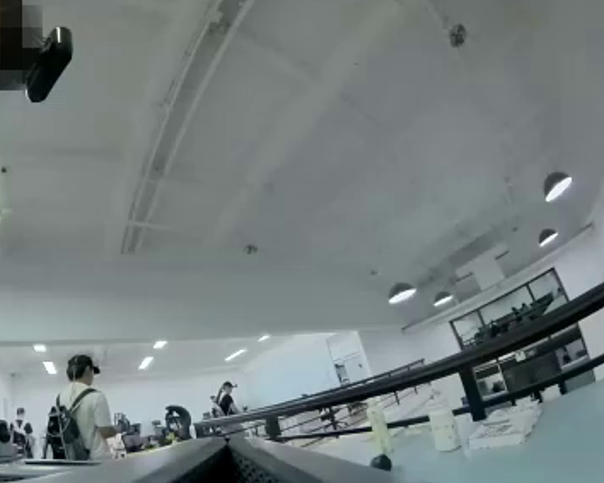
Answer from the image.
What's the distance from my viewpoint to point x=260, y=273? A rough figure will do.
about 456 centimetres
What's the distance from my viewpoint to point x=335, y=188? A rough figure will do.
about 406 centimetres
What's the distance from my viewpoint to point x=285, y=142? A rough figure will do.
about 316 centimetres
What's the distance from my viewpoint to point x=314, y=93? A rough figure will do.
about 281 centimetres
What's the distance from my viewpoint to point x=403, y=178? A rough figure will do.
about 438 centimetres
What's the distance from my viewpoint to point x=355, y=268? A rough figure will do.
about 588 centimetres
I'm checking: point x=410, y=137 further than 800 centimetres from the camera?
no
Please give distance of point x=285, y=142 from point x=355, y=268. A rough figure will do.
about 352 centimetres
